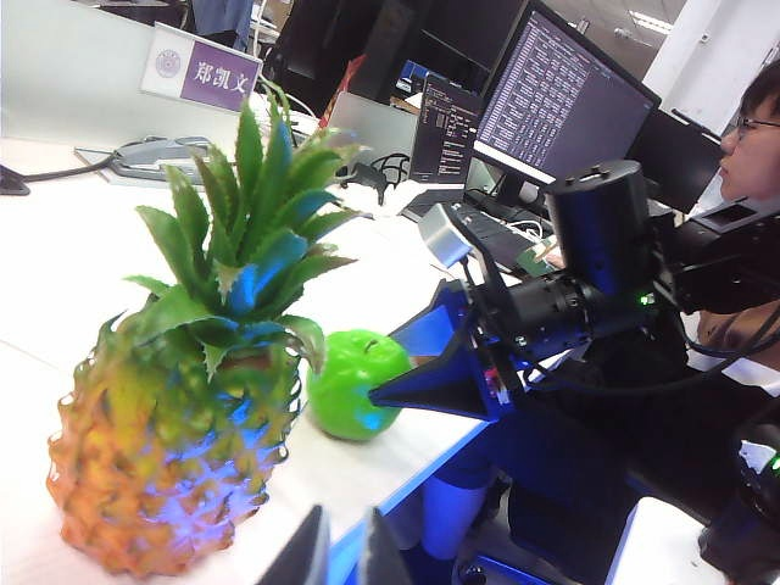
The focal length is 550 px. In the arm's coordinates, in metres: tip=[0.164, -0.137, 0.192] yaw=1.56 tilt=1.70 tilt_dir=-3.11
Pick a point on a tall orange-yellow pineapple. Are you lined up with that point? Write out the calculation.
Tall orange-yellow pineapple: at (184, 404)
Where the gripper would land, going straight down: below the picture
Offset right in the picture ≈ -0.054 m
Offset up in the picture ≈ 0.106 m
Picture right, in the arm's axes = (cos(yaw), sin(yaw)) = (cos(1.56), sin(1.56)) = (0.011, 1.000)
Picture up, in the arm's axes = (-sin(yaw), cos(yaw)) = (-1.000, 0.011)
Move = offset right · picture right + offset up · picture up = -0.054 · (0.011, 1.000) + 0.106 · (-1.000, 0.011) = (-0.107, -0.053) m
New position = tip + move = (0.164, -0.137) + (-0.107, -0.053) = (0.057, -0.190) m
Distance to move = √((-0.107)² + (-0.053)²) = 0.119 m
Lined up (within 0.02 m)? 0.119 ≥ 0.02, so no
